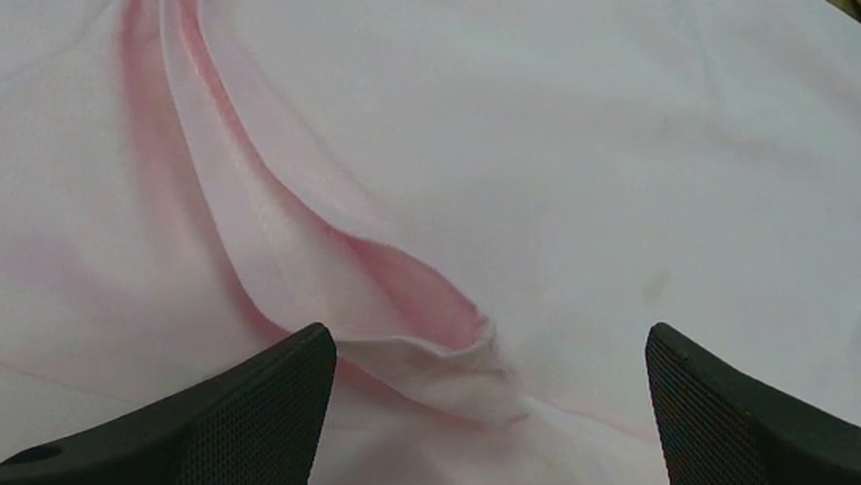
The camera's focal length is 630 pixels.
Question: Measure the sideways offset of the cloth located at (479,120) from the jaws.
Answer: Around 0.2 in left.

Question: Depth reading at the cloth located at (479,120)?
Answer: 8.7 in, roughly.

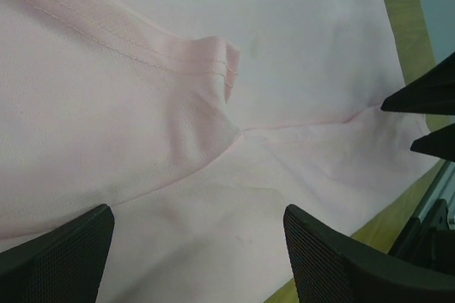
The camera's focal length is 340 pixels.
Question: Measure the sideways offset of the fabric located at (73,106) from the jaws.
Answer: Around 2.1 in left.

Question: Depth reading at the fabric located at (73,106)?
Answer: 5.8 in, roughly.

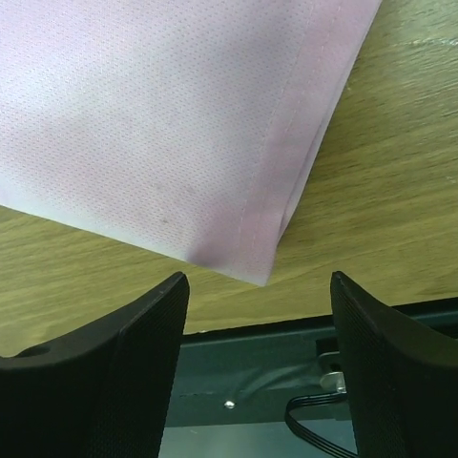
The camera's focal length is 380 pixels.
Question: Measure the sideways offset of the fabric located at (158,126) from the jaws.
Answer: Around 1.3 in left.

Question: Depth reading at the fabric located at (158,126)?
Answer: 5.2 in, roughly.

